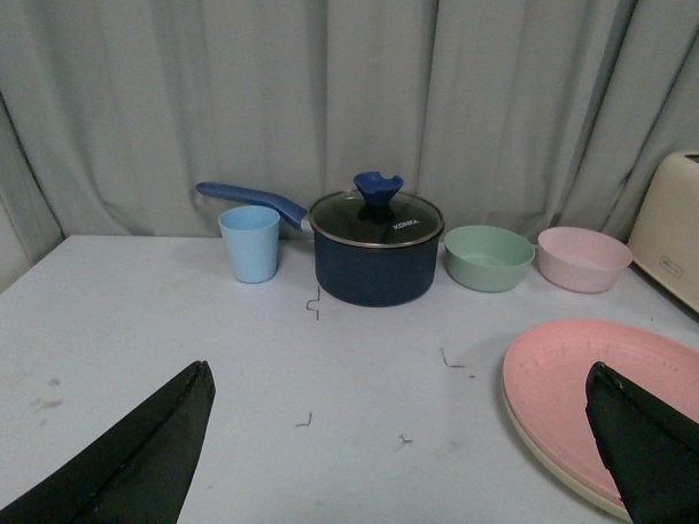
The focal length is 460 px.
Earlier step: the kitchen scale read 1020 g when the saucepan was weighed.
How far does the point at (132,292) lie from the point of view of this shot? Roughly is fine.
59 centimetres

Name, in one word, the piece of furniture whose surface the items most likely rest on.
Table

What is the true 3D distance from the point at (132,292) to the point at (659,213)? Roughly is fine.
70 centimetres

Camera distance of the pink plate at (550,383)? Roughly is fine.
44 centimetres

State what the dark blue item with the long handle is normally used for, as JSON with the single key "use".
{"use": "cooking food"}

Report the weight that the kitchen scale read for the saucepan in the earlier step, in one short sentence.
The scale read 1020 g.

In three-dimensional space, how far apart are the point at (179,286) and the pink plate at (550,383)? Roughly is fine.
46 centimetres

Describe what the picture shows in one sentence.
A dark blue saucepan with a glass lid, a light blue cup, a green bowl, a pink bowl, a pink plate and part of a cream appliance sit on a white table in front of a grey curtain, with two dark gripper fingers in the foreground.

